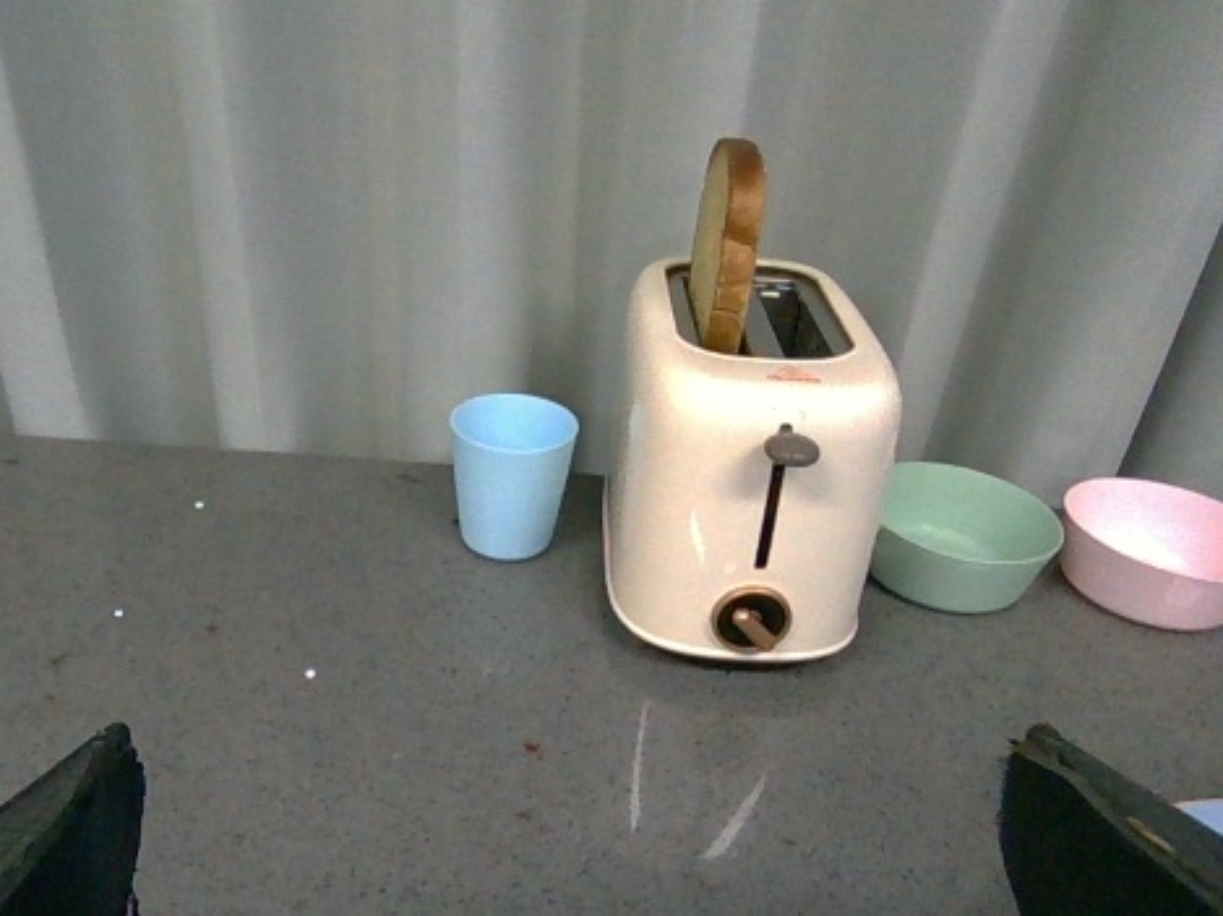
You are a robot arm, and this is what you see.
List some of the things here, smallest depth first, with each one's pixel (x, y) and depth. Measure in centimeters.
- cream toaster: [744, 489]; 49.9 cm
- bread slice: [734, 194]; 51.7 cm
- light blue cup: [512, 452]; 60.3 cm
- green bowl: [950, 538]; 69.2 cm

